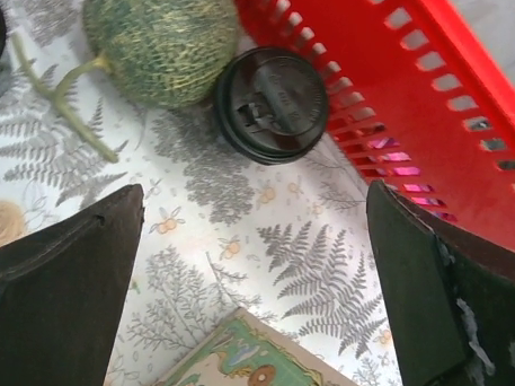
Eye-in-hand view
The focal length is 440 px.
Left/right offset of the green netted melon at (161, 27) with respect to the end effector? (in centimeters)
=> Left: 6.3 centimeters
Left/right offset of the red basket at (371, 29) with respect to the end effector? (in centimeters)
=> Right: 7.1 centimeters
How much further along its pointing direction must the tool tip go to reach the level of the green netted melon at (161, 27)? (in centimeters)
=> 16.1 centimeters
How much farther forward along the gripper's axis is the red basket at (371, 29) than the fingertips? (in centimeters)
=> 14.7 centimeters
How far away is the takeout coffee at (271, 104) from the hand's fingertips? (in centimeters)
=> 18.0 centimeters
